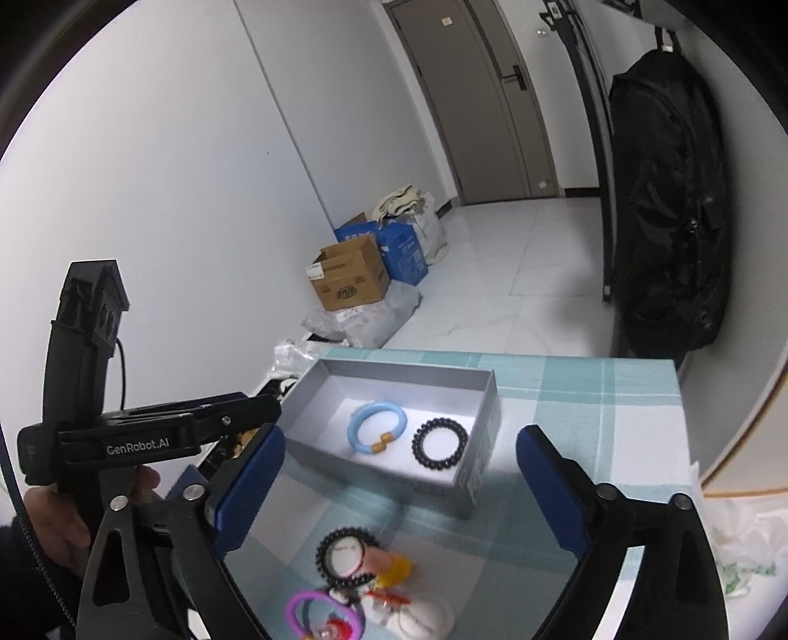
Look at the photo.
- Which is at a greater distance from the camera, the cardboard box located at [348, 274] or the grey box located at [318, 407]?
- Looking at the cardboard box located at [348, 274] and the grey box located at [318, 407], the one further back is the cardboard box.
- Is the cardboard box located at [348, 274]'s width bigger than 23 inches? Answer yes or no.
- no
- What depth would a depth sensor at the camera report for the black backpack?
- From the viewpoint of this photo, the black backpack is 10.6 inches away.
